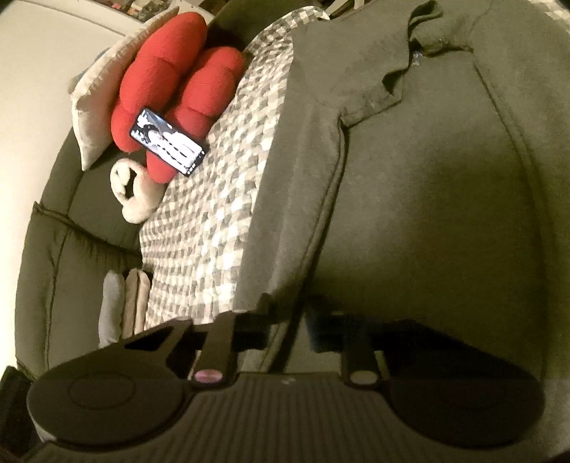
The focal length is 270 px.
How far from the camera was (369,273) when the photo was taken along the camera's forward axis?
0.451ft

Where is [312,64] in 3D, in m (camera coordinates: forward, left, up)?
(0.236, -0.027, 0.181)

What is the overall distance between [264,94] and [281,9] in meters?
0.348

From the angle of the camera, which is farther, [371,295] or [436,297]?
[371,295]

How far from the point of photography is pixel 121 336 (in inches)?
17.14

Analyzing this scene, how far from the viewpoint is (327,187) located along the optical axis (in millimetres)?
171

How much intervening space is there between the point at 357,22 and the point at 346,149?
0.177 meters

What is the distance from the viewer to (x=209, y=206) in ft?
1.070

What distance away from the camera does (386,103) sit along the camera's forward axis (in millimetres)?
154

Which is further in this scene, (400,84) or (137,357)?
(400,84)

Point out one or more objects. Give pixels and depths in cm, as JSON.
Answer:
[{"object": "phone", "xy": [167, 147], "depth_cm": 43.7}, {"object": "shirt", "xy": [428, 213], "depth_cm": 12.3}, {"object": "red cushion", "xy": [171, 89], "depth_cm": 41.9}, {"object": "checked cover", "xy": [221, 199], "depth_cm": 29.9}]

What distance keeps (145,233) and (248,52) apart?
20.29 inches

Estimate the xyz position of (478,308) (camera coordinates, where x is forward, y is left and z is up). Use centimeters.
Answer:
(9.0, -8.3, -3.1)

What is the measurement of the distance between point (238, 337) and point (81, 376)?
0.183 ft

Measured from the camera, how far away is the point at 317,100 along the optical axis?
20.3 cm

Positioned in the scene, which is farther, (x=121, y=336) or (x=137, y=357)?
(x=121, y=336)

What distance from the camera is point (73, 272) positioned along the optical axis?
0.559 metres

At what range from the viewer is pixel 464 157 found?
11.3 centimetres
